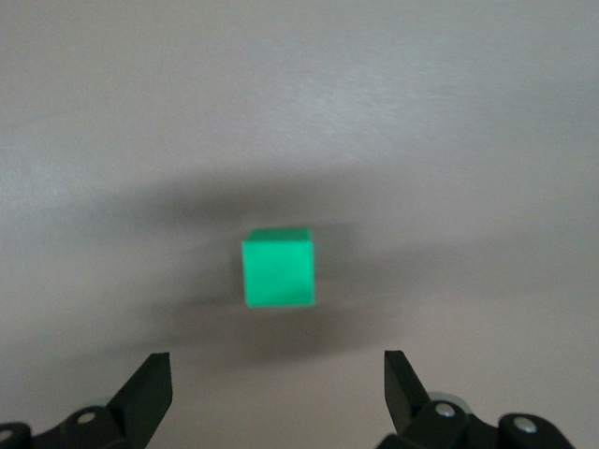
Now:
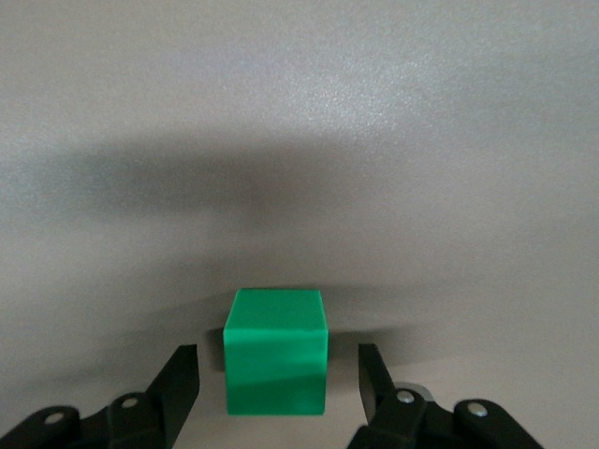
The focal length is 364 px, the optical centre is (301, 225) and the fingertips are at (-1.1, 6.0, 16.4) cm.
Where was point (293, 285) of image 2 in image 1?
[290, 225]
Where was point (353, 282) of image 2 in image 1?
[341, 222]
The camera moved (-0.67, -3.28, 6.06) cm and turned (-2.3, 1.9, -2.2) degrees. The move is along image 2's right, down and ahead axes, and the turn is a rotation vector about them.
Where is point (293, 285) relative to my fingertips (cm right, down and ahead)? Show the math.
In image 1: (290, 225)
Lens distortion: small
With the camera's turn undone = (290, 225) rotated by (2.3, -1.9, 2.2) degrees = (278, 210)
Parallax in y = 210 − 285 = -75 px
Pixels from centre = 210 − 225 = -15 px
Depth = (focal length × move down − pixels from centre × move ahead) / parallax = (364 × (-3.28) − (-15) × 6.06) / (-75) = (-1193.92 − (-90.9)) / (-75) = -1103.02 / (-75) = 14.7 cm
Right of the camera = (x − centre x) × depth / focal length = (293 − 301) × 14.7 / 364 = -0.3 cm
Down from the camera = (y − centre y) × depth / focal length = (285 − 225) × 14.7 / 364 = 2.4 cm
Offset = (right, down, depth) − fingertips = (-0.3, 2.4, 14.7) − (-1.1, 6.0, 16.4) = (0.8, -3.6, -1.7) cm
Between the fingers? no
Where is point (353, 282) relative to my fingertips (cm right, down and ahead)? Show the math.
In image 1: (341, 222)
Lens distortion: small
With the camera's turn undone = (341, 222) rotated by (2.3, -1.9, 2.2) degrees = (329, 209)
Parallax in y = 209 − 282 = -73 px
Pixels from centre = 209 − 225 = -16 px
Depth = (focal length × move down − pixels from centre × move ahead) / parallax = (364 × (-3.28) − (-16) × 6.06) / (-73) = (-1193.92 − (-96.96)) / (-73) = -1096.96 / (-73) = 15.0 cm
Right of the camera = (x − centre x) × depth / focal length = (353 − 301) × 15.0 / 364 = 2.1 cm
Down from the camera = (y − centre y) × depth / focal length = (282 − 225) × 15.0 / 364 = 2.3 cm
Offset = (right, down, depth) − fingertips = (2.1, 2.3, 15.0) − (-1.1, 6.0, 16.4) = (3.2, -3.7, -1.4) cm
Between the fingers? no
